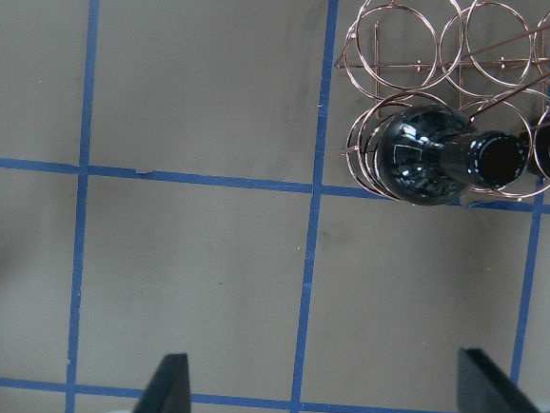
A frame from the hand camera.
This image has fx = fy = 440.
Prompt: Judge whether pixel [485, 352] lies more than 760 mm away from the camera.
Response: No

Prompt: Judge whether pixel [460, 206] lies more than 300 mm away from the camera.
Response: Yes

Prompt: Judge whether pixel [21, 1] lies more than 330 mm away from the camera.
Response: Yes

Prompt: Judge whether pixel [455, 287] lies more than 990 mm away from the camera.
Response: No

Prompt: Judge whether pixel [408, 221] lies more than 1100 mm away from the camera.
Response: No

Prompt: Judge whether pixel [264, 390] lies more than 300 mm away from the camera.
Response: Yes

